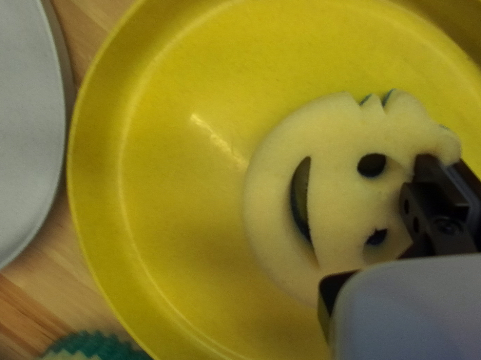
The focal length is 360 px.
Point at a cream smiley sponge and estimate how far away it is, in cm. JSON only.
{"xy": [331, 163], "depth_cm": 16.4}
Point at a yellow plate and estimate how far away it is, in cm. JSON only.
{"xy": [214, 60], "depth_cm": 18.7}
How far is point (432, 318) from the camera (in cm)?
6.6
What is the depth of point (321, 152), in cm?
16.4
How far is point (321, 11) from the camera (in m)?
0.175
